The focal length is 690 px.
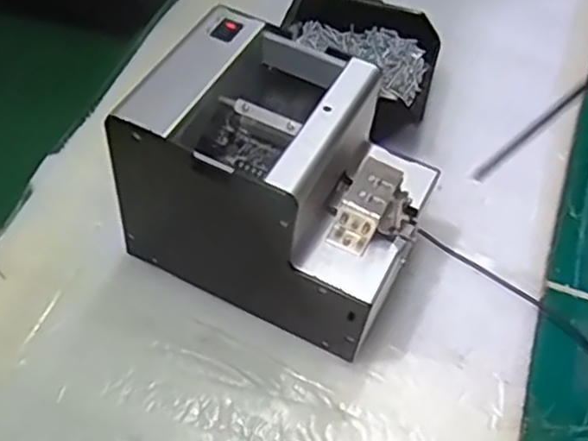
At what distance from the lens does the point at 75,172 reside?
538mm

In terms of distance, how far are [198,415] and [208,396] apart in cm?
1.4

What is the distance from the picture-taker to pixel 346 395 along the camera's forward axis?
45.1 centimetres

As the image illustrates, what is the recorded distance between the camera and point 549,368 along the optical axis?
48.0 cm

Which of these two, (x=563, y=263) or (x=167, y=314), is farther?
(x=563, y=263)

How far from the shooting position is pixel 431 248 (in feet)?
1.74

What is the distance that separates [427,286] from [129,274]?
0.22m

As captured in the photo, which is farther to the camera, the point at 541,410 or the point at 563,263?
the point at 563,263

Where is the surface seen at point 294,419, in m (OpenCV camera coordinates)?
(0.000, 0.126, 0.437)

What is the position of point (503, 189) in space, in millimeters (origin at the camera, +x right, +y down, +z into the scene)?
(171, -25, 572)

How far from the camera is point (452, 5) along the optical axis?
73.3 centimetres

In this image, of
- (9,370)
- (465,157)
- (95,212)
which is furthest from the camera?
(465,157)

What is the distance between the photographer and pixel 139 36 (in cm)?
66.7

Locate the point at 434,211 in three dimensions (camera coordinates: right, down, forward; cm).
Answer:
(11.1, -0.7, 55.2)

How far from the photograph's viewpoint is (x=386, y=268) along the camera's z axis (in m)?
0.43

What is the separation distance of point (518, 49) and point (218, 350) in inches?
16.83

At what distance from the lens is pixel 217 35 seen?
446 millimetres

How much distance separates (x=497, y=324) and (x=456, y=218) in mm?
96

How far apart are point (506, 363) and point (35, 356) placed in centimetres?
31.4

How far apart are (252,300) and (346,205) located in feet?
0.32

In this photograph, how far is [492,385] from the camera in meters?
0.46

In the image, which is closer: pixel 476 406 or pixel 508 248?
pixel 476 406

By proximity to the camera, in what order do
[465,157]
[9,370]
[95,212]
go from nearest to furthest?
[9,370] < [95,212] < [465,157]
